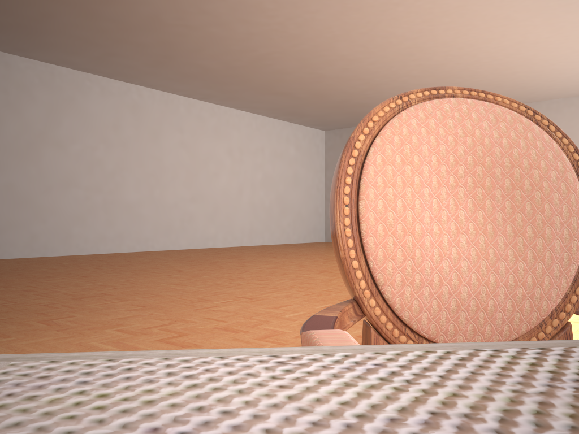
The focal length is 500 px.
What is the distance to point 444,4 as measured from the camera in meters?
7.56

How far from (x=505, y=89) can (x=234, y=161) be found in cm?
740

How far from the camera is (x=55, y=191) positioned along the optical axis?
34.4 ft

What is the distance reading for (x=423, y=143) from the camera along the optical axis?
2.26ft

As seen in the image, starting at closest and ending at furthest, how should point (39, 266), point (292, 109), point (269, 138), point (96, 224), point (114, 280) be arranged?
point (114, 280) < point (39, 266) < point (96, 224) < point (292, 109) < point (269, 138)

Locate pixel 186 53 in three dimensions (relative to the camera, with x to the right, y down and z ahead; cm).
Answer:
(-201, -330, 975)

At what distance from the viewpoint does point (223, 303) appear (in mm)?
4432

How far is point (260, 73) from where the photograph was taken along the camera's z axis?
11079mm

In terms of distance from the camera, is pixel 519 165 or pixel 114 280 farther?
pixel 114 280

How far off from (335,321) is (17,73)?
11.2 metres

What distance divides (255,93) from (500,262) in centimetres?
1263

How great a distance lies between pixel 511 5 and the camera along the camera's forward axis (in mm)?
7598

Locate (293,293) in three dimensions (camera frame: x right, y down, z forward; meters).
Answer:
(0.04, 0.71, 5.07)

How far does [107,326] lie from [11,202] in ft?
25.2

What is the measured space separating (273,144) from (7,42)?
8216 millimetres

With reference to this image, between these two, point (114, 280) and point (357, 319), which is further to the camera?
point (114, 280)

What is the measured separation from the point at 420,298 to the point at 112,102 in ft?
39.3

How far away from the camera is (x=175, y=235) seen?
42.3ft

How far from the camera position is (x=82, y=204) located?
1094cm

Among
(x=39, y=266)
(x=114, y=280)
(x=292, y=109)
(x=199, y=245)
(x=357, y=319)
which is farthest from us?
(x=292, y=109)

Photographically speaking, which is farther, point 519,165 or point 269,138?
point 269,138

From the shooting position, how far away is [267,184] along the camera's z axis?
51.4 feet

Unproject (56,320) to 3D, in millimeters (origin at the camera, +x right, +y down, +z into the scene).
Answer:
(-1717, 715, 3691)
